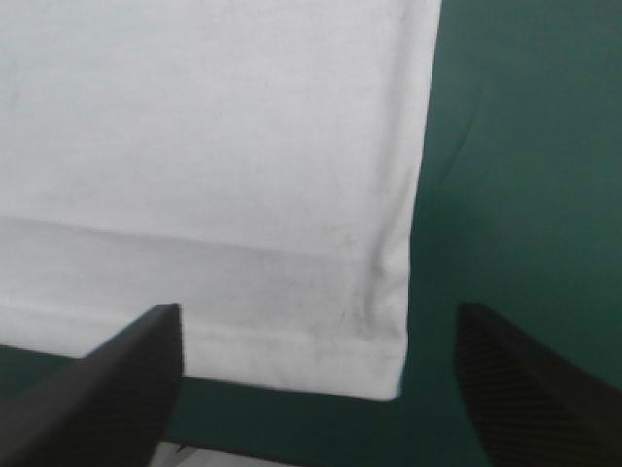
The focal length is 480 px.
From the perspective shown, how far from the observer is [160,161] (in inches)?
7.02

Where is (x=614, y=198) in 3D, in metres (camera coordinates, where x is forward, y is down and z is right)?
(0.171, -0.004, 0.107)

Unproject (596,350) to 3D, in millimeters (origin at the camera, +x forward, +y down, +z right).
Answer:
(183, 53, 108)

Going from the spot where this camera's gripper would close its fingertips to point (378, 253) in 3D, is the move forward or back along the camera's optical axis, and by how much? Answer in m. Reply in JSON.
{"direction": "forward", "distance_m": 0.058}

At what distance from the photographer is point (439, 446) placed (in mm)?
197

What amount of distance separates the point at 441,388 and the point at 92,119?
6.63 inches

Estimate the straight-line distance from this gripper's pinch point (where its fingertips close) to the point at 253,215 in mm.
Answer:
69

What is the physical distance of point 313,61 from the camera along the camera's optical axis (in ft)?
0.553

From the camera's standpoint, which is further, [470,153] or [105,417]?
[470,153]

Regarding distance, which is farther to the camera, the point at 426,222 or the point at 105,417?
the point at 426,222

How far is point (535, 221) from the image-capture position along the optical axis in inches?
6.90

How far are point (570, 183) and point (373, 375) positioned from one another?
0.101 meters

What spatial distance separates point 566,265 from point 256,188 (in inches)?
4.61

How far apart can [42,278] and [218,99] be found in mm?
102

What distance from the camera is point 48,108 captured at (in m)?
0.178

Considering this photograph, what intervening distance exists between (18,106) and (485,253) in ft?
0.594

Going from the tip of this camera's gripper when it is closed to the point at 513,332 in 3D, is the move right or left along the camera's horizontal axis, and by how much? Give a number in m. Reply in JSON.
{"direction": "right", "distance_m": 0.041}

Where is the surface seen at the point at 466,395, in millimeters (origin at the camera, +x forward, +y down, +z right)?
(114, 43, 37)

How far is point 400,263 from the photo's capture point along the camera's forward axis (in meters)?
0.180

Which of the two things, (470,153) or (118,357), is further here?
(470,153)

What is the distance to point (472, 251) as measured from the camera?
17.9cm

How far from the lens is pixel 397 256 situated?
0.180m

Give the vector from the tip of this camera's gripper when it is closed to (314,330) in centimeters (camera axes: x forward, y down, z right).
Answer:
(6.6, 1.5, 0.0)

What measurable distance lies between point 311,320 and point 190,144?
0.081 metres

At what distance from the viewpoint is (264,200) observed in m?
0.178
